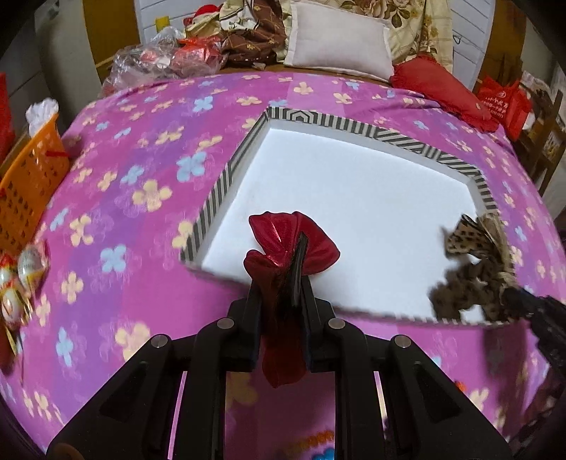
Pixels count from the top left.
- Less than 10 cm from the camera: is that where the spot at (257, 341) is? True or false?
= true
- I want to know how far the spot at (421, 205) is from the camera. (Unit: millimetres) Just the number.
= 218
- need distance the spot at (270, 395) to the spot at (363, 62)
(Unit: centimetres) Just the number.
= 86.8
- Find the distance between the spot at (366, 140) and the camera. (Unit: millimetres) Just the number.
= 257
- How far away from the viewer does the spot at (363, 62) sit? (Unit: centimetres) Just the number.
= 54.5
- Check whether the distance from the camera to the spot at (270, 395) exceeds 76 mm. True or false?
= true
